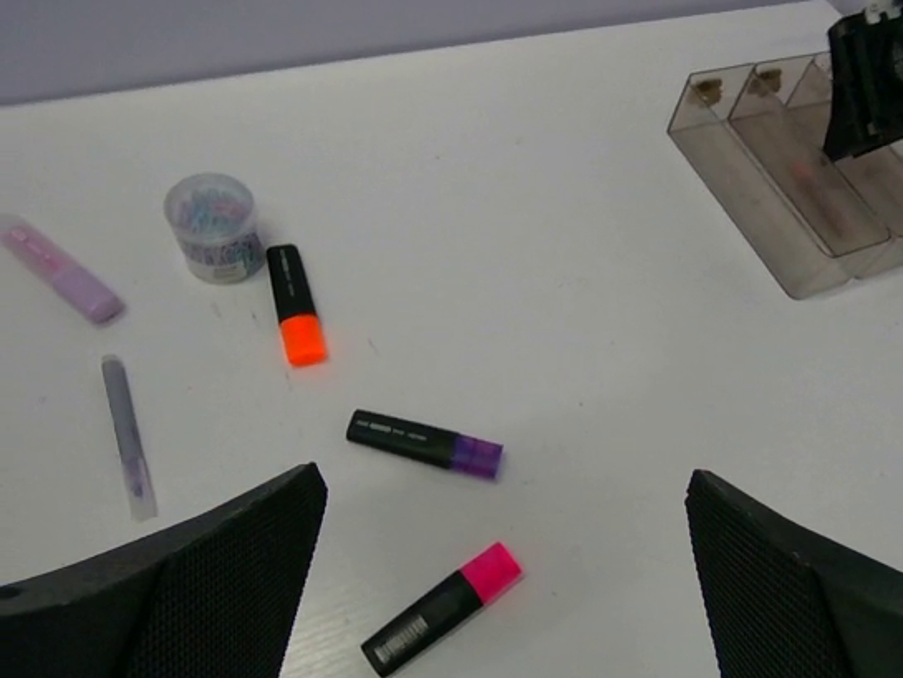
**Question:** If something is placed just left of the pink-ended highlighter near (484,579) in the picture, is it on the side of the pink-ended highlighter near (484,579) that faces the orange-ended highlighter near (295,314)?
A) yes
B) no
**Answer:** A

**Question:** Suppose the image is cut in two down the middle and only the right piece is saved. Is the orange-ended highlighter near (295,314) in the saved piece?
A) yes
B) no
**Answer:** B

